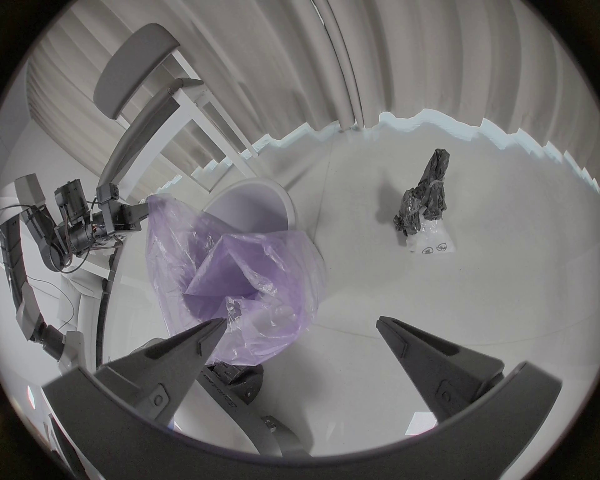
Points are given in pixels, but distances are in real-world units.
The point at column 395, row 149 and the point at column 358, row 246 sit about 0.367 m from each other.
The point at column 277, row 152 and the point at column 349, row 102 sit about 0.379 m from each other.
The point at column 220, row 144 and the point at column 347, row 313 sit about 0.494 m from each other.
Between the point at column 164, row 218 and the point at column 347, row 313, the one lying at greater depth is the point at column 347, row 313.
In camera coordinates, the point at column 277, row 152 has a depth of 0.693 m.
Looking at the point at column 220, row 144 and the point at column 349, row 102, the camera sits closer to the point at column 220, row 144.
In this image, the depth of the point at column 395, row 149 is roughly 0.445 m.
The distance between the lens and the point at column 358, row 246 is 0.376 m.
